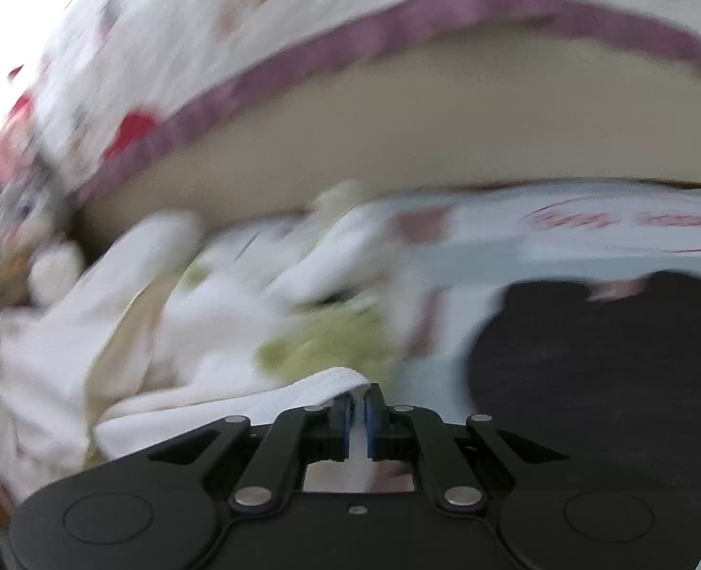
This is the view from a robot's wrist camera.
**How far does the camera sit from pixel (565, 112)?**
30.4 centimeters.

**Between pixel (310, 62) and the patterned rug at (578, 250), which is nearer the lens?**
The patterned rug at (578, 250).

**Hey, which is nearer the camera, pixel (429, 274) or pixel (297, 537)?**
Pixel (297, 537).

